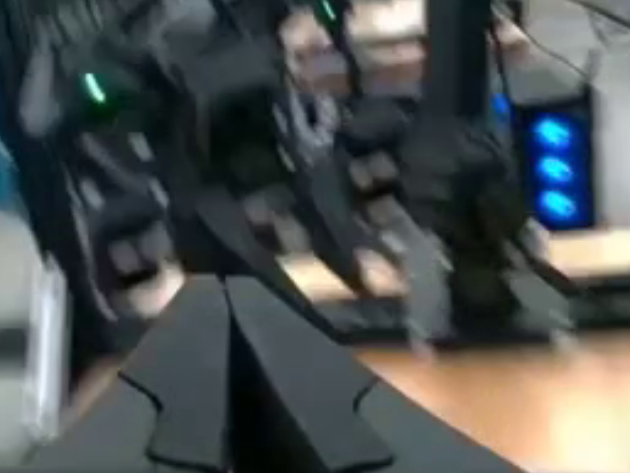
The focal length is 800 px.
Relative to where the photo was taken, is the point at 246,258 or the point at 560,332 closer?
the point at 246,258

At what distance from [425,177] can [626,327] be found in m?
0.209

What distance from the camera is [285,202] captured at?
0.418 m

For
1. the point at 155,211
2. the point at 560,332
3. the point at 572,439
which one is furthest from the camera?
the point at 560,332

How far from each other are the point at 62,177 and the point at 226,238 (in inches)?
12.79

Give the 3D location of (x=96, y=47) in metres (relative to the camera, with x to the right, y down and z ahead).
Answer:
(-0.123, -0.107, 0.434)

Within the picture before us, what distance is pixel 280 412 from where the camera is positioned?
0.247 ft

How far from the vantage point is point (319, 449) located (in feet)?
0.216

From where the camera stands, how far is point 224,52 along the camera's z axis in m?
0.413

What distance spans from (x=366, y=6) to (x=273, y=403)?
2.226m

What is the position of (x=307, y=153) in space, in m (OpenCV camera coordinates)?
(-0.005, -0.045, 0.429)

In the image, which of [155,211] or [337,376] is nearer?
[337,376]

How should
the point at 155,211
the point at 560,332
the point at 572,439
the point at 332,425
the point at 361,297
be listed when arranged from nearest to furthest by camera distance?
the point at 332,425, the point at 155,211, the point at 572,439, the point at 560,332, the point at 361,297

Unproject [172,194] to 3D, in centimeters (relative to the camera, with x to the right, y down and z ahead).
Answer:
(-7.5, -2.2, 41.3)

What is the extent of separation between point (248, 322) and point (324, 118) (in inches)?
14.52

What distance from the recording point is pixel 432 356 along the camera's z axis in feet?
2.278

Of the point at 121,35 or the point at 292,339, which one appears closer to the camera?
the point at 292,339

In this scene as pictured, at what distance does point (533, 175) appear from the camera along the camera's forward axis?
2.723 meters

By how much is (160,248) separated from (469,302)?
1.162ft

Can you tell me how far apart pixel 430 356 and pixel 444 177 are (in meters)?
0.155

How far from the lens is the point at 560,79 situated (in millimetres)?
2726

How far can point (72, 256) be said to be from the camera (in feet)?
2.319

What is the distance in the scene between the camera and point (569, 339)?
0.691m
